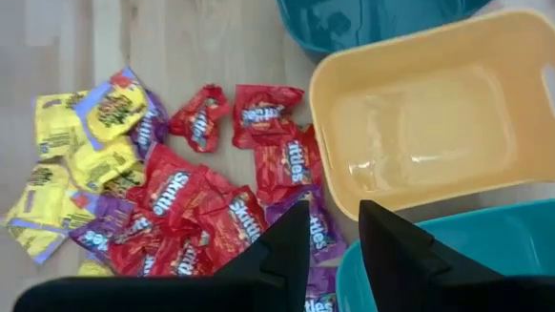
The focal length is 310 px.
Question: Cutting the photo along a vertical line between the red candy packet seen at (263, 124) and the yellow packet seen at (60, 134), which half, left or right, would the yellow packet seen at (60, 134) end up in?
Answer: left

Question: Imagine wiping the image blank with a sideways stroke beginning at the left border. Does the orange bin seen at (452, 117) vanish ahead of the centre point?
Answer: no

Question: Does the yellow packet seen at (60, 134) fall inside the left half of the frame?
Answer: yes

